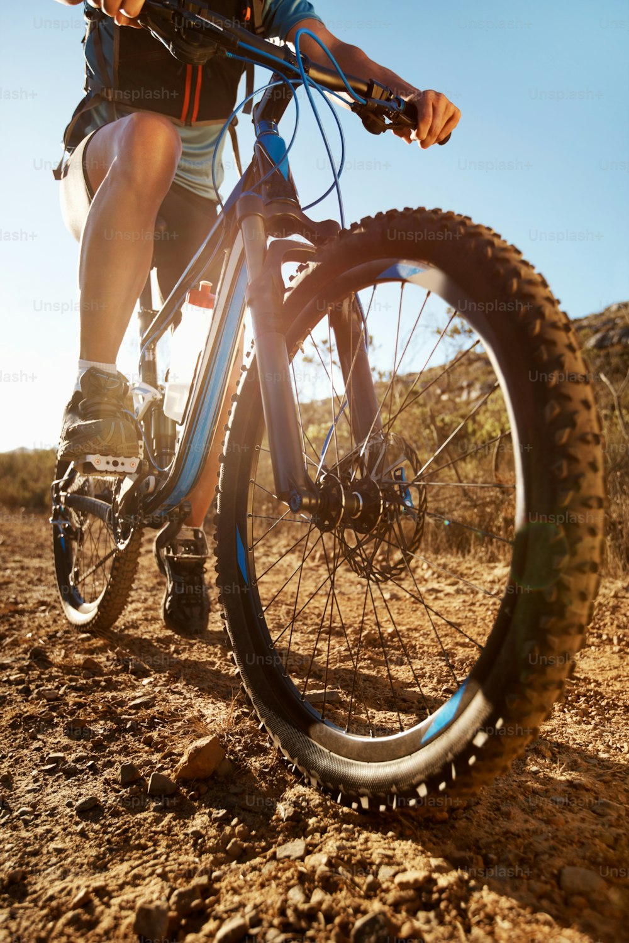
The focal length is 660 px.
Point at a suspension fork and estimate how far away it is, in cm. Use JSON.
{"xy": [273, 359], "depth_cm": 80.1}
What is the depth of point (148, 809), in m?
0.715
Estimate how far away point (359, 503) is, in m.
0.783
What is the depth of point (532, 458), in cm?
57.3
